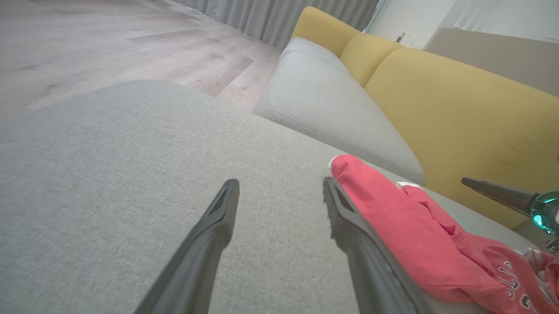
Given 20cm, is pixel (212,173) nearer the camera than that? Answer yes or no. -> no
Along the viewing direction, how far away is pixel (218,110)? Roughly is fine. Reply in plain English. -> 37cm.
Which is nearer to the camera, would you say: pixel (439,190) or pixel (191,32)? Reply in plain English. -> Going with pixel (439,190).
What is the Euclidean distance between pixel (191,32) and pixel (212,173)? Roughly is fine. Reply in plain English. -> About 243cm apart.
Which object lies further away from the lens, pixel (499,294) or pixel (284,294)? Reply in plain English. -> Pixel (499,294) is the more distant one.
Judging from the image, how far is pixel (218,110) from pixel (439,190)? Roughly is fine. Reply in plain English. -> 70cm or so.
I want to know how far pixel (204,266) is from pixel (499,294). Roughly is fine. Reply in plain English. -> Somewhere around 30cm.
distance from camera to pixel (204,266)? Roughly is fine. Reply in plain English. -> Its depth is about 7cm.
